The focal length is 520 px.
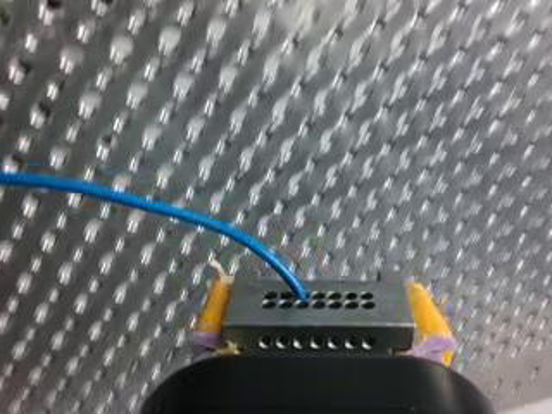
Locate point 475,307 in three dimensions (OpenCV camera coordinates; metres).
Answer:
(0.129, 0.066, 0.328)

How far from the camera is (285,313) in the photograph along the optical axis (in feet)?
0.37

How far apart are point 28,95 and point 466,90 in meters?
0.20

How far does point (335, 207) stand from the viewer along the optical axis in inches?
10.74

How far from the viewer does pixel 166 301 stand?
0.28m

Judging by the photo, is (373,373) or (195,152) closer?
(373,373)

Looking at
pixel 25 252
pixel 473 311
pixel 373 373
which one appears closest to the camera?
pixel 373 373

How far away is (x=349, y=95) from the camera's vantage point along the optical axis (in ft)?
0.80

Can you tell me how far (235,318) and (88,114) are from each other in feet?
0.50

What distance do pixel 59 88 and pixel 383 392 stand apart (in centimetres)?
19.8

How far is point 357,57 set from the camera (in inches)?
9.33

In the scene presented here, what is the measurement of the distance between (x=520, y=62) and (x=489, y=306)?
15.5 cm

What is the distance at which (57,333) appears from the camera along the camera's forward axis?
11.23 inches

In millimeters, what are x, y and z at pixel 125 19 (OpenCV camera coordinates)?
(-60, -75, 215)

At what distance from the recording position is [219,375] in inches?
3.12

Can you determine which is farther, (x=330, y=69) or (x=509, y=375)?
(x=509, y=375)

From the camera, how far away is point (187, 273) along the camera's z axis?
0.910ft
